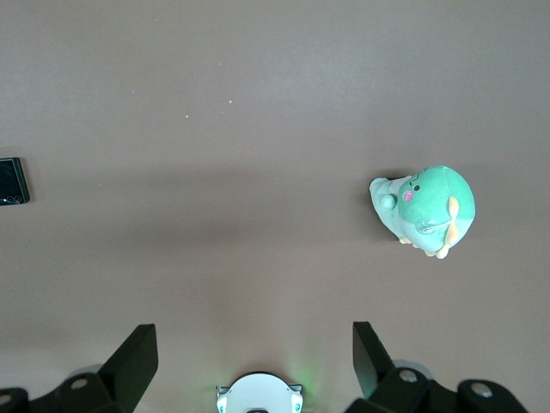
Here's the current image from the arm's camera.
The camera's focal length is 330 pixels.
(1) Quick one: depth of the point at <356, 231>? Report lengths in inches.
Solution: 25.1
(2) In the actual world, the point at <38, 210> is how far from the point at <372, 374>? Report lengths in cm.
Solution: 69.6
